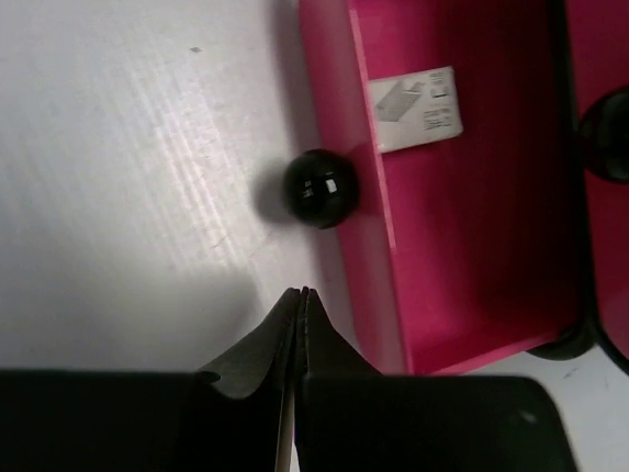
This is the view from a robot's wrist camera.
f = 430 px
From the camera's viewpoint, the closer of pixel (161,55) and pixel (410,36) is pixel (161,55).
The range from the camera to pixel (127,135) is 0.160 metres.
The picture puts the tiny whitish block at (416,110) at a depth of 0.179 metres.
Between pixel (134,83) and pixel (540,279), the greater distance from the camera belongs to pixel (540,279).
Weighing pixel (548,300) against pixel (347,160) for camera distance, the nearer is pixel (347,160).
